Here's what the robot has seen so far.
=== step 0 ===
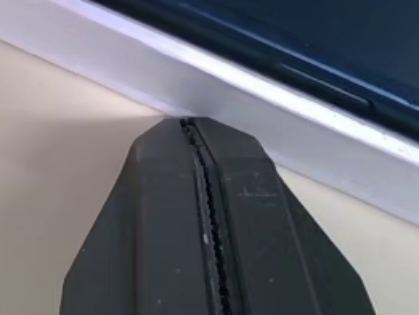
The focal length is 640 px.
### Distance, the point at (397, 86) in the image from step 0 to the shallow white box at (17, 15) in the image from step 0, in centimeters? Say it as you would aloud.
six centimetres

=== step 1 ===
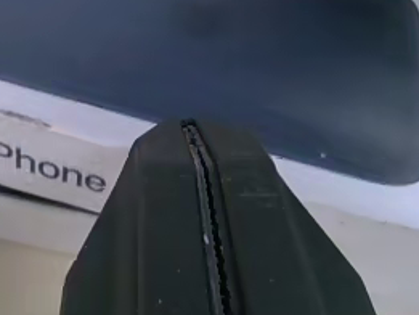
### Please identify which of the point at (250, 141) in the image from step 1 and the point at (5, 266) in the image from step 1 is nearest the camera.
the point at (250, 141) in the image from step 1

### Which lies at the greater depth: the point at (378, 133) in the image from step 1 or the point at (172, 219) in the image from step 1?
the point at (378, 133) in the image from step 1

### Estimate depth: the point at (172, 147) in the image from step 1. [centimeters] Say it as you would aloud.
eight centimetres

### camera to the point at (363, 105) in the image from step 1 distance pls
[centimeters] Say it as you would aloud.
fourteen centimetres

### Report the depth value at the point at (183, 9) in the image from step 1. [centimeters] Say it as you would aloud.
fifteen centimetres

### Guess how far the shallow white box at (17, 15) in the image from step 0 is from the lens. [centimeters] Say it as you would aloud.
nine centimetres

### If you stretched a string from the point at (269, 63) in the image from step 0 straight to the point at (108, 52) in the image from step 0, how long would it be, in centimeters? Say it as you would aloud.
two centimetres

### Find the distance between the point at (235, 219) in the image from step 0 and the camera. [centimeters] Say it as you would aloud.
seven centimetres

